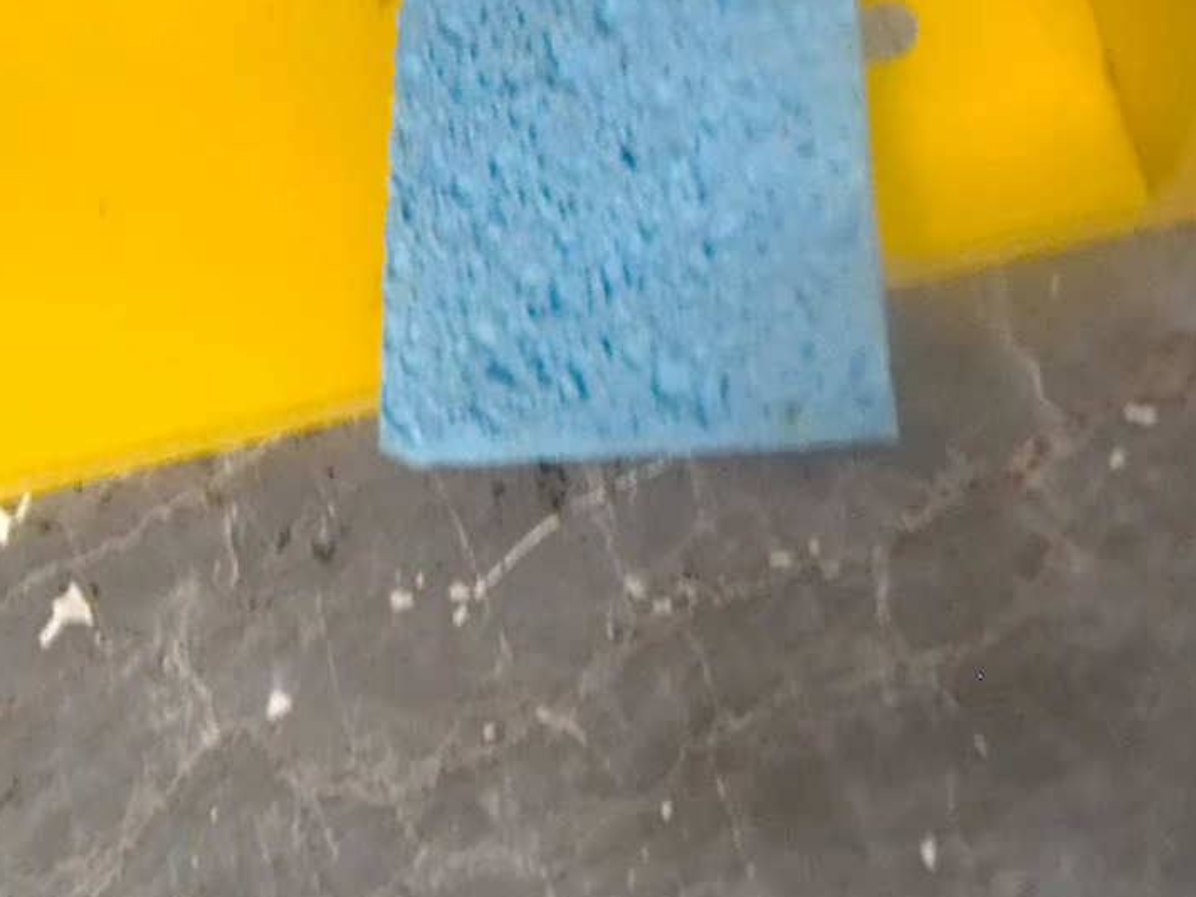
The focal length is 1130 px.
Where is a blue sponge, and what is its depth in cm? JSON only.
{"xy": [635, 291], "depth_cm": 16.6}
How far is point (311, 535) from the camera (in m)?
0.197
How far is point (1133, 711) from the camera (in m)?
0.158
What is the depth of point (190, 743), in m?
0.193
